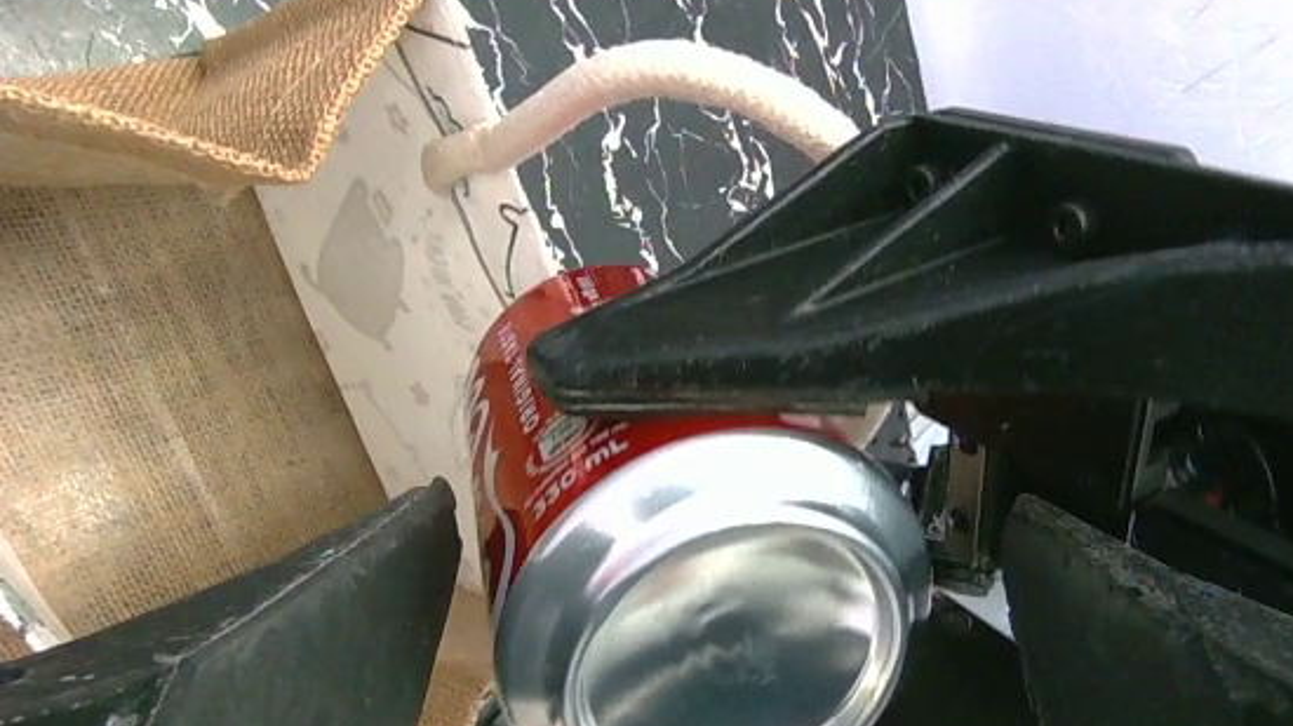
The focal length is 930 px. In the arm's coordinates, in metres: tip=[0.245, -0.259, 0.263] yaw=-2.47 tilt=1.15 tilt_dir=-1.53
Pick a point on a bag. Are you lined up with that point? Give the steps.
Bag: pixel (184, 438)
Going straight down, the gripper lands at: (724, 501)
Gap right in the picture: about 0.014 m (as if seen from straight overhead; perspective puts the point's pixel left of the landing spot)
Gap up in the picture: about -0.006 m (as if seen from straight overhead; perspective puts the point's pixel above the landing spot)
Picture right, in the arm's axes = (cos(yaw), sin(yaw)) = (cos(-2.47), sin(-2.47)) = (-0.783, -0.622)
Picture up, in the arm's axes = (-sin(yaw), cos(yaw)) = (0.622, -0.783)
Move = gap right * picture right + gap up * picture up = 0.014 * (-0.783, -0.622) + (-0.006) * (0.622, -0.783) = (-0.015, -0.004) m
New position = tip + move = (0.245, -0.259) + (-0.015, -0.004) = (0.230, -0.263) m
Length of the move = sqrt((-0.015)^2 + (-0.004)^2) = 0.016 m
Lined up (within 0.02 m)? 0.016 < 0.02, so yes
